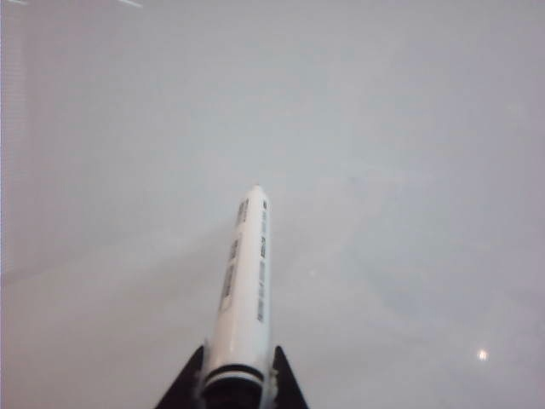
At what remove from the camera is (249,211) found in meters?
0.17

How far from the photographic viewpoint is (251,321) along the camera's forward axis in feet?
0.35

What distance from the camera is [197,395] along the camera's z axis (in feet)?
0.26

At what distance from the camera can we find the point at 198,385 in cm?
8.3
